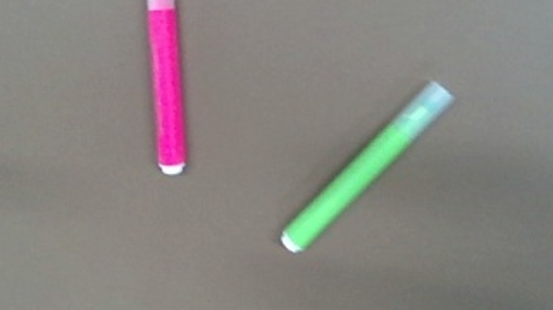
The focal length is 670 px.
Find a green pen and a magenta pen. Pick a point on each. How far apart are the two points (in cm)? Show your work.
Green pen: pixel (364, 166), depth ~ 39.0 cm
Magenta pen: pixel (166, 73), depth ~ 38.9 cm
Offset across the image ~ 12.8 cm
Depth offset = 39.0 - 38.9 = 0.1 cm
Total distance = sqrt(offset across the image**2 + depth offset**2) = sqrt(12.8**2 + 0.1**2) = 12.8 cm
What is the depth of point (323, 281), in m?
0.421
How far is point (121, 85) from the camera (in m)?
0.401
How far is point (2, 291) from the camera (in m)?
0.440
